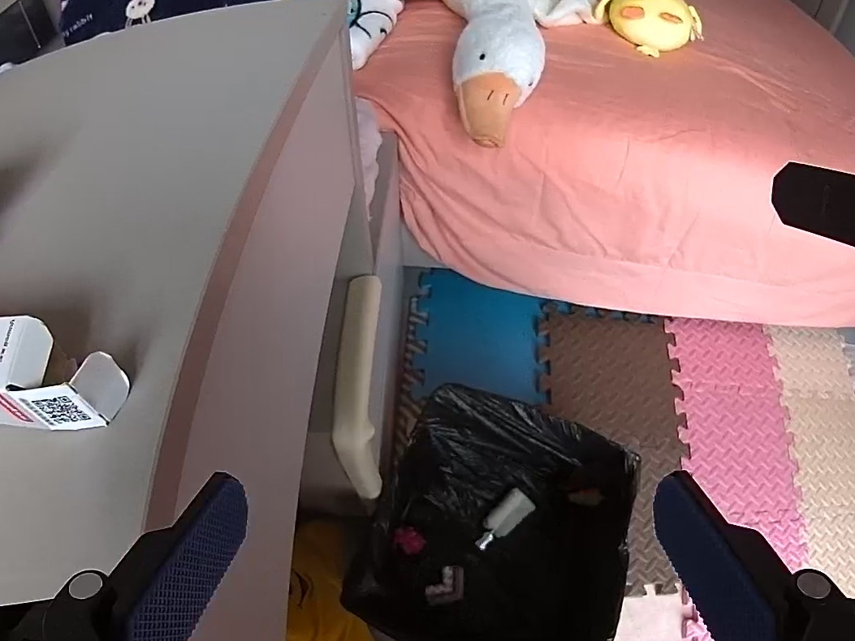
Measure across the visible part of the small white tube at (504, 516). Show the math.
True size: about 11.6 cm
Edges: (475, 544), (526, 496)
Apparent size = sqrt((526 - 475)^2 + (544 - 496)^2) = 70 px
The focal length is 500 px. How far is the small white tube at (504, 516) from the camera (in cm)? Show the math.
Depth = focal length * true size / apparent size = 500 * 11.6 / 70 = 82.9 cm
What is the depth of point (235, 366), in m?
0.18
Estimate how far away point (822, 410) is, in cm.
95.3
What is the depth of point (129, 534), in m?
0.11
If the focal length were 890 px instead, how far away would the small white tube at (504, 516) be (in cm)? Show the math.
Depth = focal length * true size / apparent size = 890 * 11.6 / 70 = 147.5 cm
